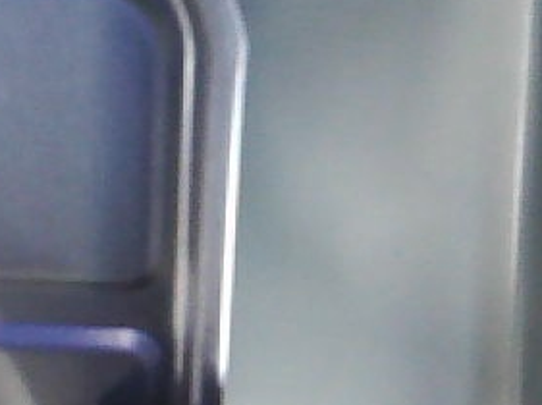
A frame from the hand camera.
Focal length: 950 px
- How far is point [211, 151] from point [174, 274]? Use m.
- The distance is about 0.016 m.
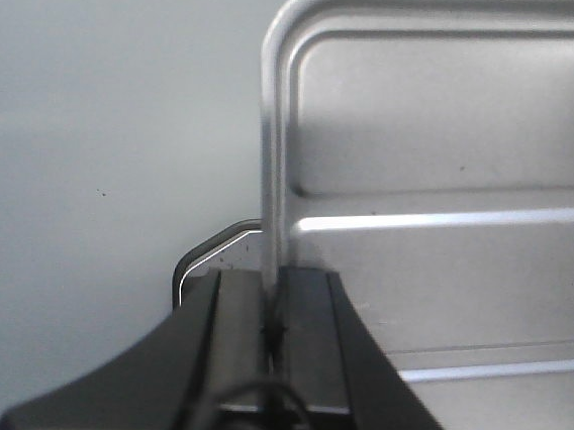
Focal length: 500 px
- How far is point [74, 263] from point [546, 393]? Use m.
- The distance is about 0.889 m.
